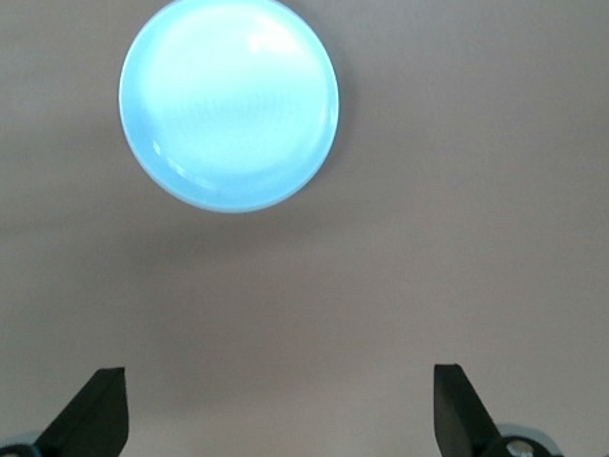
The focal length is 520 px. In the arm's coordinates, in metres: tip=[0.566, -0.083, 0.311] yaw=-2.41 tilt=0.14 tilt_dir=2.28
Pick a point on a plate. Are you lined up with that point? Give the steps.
Plate: at (229, 99)
Going straight down, the gripper lands at: (299, 163)
Gap right in the image: about -0.060 m
Gap up in the image: about 0.057 m
Image right, in the arm's axes = (cos(yaw), sin(yaw)) = (cos(-2.41), sin(-2.41)) = (-0.744, -0.668)
Image up, in the arm's axes = (-sin(yaw), cos(yaw)) = (0.668, -0.744)
Move = gap right * image right + gap up * image up = -0.060 * (-0.744, -0.668) + 0.057 * (0.668, -0.744) = (0.083, -0.002) m
New position = tip + move = (0.566, -0.083) + (0.083, -0.002) = (0.649, -0.085) m
Length of the move = sqrt(0.083^2 + (-0.002)^2) = 0.083 m
Lined up (within 0.02 m)? 0.083 >= 0.02, so no
